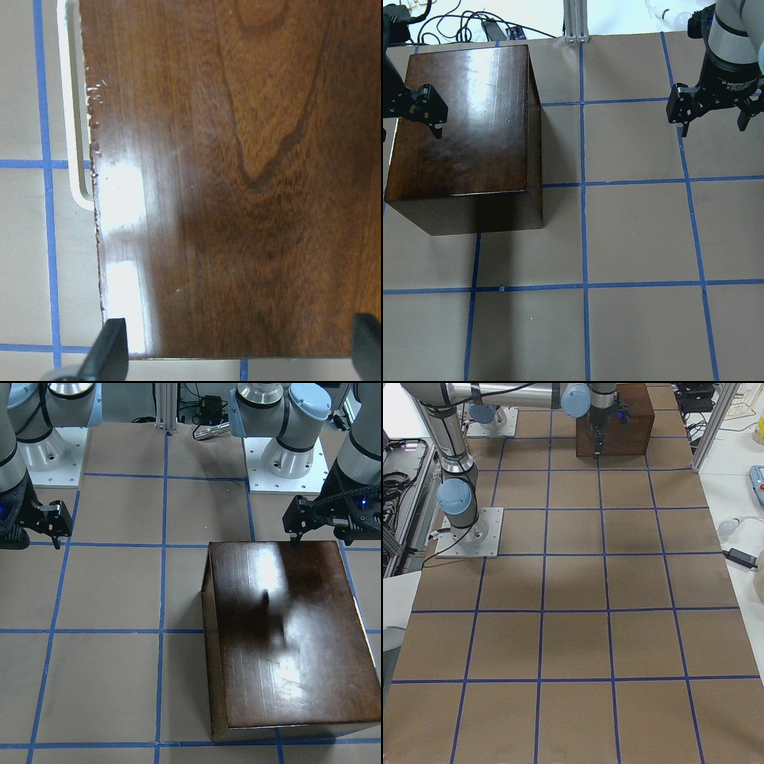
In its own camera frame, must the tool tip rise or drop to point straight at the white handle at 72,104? up
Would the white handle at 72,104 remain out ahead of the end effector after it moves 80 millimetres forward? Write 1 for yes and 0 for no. 1
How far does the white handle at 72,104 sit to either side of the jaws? left by 117 millimetres
